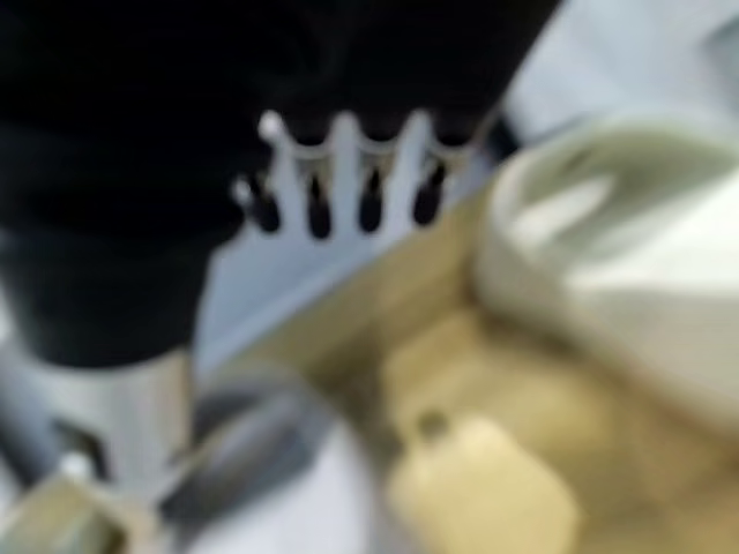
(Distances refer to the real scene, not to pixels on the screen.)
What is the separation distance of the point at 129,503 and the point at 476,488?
0.404 feet

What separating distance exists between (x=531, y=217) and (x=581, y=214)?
0.02 meters

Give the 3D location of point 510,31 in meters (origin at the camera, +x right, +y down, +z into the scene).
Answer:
(0.030, -0.050, 0.069)

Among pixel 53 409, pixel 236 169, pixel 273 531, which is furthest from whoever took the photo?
pixel 273 531

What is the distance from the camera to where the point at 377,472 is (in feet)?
0.48

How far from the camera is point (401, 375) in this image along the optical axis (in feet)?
0.55

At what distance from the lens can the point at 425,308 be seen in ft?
0.59

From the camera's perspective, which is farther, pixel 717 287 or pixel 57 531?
pixel 57 531

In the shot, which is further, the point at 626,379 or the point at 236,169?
the point at 626,379

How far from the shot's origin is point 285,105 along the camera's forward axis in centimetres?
7.6

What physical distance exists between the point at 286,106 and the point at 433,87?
3.2 centimetres

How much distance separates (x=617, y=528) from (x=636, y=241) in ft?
0.33

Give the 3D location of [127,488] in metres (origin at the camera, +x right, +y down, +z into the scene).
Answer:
(-0.072, 0.063, 0.118)

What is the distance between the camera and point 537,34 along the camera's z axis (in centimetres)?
7.3

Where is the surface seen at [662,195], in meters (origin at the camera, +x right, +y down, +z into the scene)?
(0.128, -0.041, 0.151)

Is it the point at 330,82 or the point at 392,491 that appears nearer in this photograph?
the point at 330,82

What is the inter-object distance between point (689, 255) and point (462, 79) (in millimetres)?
113

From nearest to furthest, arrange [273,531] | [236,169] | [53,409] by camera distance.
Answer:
[236,169], [53,409], [273,531]

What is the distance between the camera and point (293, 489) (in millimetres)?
138

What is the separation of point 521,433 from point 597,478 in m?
0.03

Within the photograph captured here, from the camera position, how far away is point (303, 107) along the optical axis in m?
0.08

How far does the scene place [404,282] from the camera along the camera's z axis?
0.19m

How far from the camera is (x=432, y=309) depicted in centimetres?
18.0
